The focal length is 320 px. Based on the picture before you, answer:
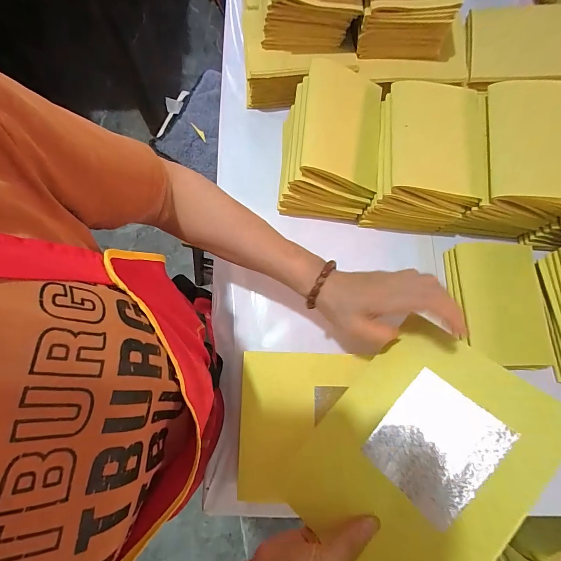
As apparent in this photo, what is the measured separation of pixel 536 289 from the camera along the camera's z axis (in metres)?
0.424

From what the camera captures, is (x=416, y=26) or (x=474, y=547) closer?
(x=474, y=547)

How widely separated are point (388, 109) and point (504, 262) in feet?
0.879

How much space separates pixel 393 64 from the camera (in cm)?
48.3

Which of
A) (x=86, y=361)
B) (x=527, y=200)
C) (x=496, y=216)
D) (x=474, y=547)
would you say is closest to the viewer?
(x=86, y=361)

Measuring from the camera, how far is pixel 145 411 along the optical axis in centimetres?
18.7

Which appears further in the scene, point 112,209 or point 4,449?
point 112,209

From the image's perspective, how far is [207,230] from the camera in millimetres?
328

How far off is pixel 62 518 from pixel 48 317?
0.302ft

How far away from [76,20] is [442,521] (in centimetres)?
215.4

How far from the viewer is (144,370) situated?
18.5 cm

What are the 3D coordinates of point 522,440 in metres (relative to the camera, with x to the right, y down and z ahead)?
(0.201, 0.133, 0.269)

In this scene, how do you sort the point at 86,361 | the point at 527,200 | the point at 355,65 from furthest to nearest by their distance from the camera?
the point at 355,65
the point at 527,200
the point at 86,361

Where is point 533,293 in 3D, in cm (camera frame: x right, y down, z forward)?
(33.3, 1.7, 42.5)

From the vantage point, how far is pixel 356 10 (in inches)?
16.97

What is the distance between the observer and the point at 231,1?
60.9 cm

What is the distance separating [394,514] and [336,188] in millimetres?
353

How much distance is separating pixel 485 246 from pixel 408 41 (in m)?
0.312

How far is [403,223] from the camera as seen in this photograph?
1.523 ft

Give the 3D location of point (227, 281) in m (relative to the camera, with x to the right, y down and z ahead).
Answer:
(-0.076, 0.002, 0.467)

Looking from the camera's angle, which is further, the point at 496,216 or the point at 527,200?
the point at 496,216

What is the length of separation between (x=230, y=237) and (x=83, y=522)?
0.239m

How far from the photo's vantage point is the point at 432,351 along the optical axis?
328 mm
